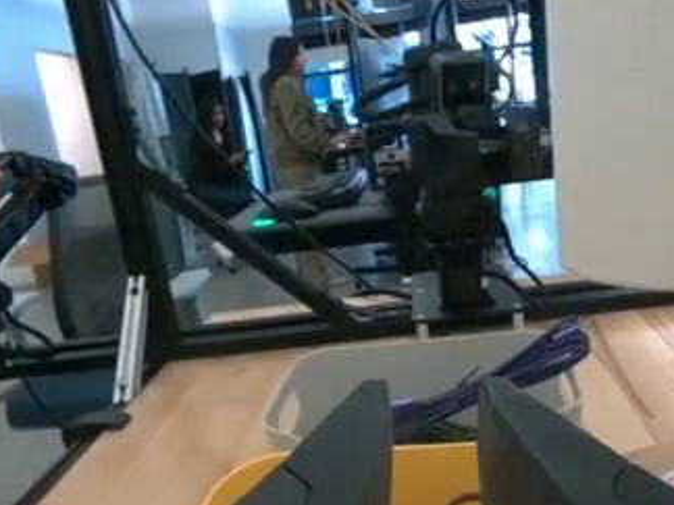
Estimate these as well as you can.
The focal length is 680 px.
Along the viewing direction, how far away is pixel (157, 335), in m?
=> 0.798
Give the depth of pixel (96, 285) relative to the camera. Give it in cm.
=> 231.9
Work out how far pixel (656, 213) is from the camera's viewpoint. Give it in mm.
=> 260
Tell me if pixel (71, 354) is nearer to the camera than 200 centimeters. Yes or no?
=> Yes
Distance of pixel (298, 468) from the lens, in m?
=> 0.071
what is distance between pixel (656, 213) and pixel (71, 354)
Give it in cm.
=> 74.7
